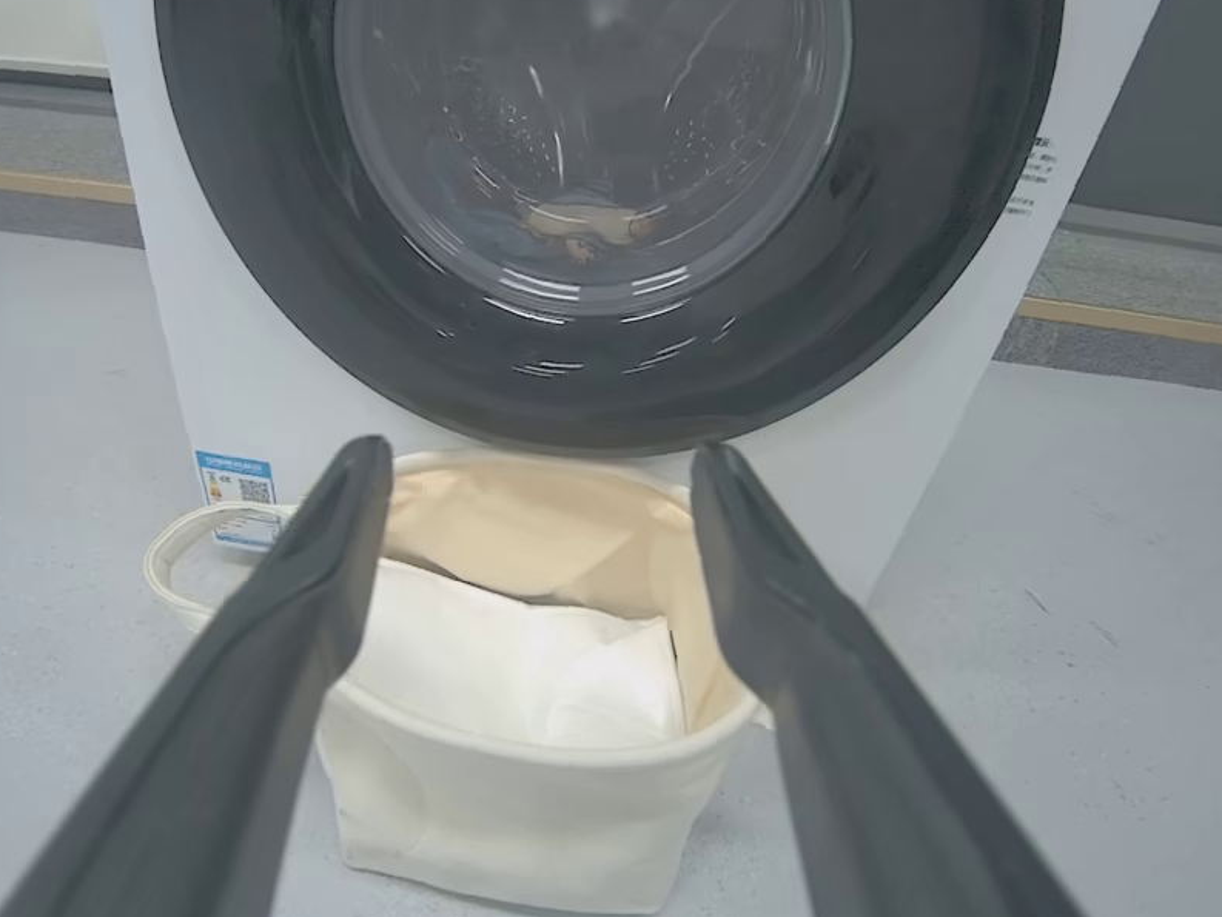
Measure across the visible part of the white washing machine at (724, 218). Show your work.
True span ≈ 59.4 cm
Edges: (141, 218), (1057, 218)
Span in pixels = 1057 − 141 = 916 px
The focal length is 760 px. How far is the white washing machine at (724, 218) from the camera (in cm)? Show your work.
Depth = focal length × true span / span in pixels = 760 × 59.4 / 916 = 49.3 cm
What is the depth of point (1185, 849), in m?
0.58
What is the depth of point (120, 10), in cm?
44.2
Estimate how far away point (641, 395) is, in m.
0.52
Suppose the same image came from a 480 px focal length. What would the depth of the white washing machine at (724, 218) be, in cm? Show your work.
Depth = focal length × true span / span in pixels = 480 × 59.4 / 916 = 31.1 cm
